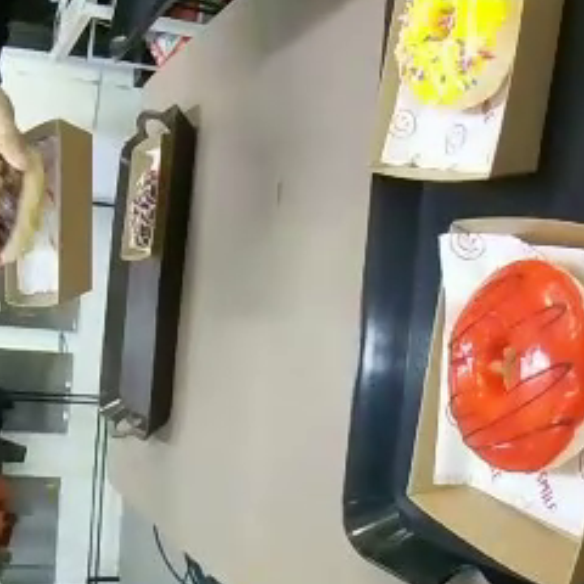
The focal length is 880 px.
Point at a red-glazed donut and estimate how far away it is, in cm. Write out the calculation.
Position in the image: (529, 351)
Opposite edges: (532, 259), (532, 470)
Span in pixels = 470 - 259 = 211 px
Actual span: about 9.2 cm
Distance = focal length * actual span / span in pixels = 880 * 9.2 / 211 = 38.4 cm
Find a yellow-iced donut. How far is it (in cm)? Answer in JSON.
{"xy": [458, 23], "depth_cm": 41.4}
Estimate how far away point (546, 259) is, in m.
0.364
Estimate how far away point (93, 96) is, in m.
4.222
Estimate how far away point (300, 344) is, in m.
0.680
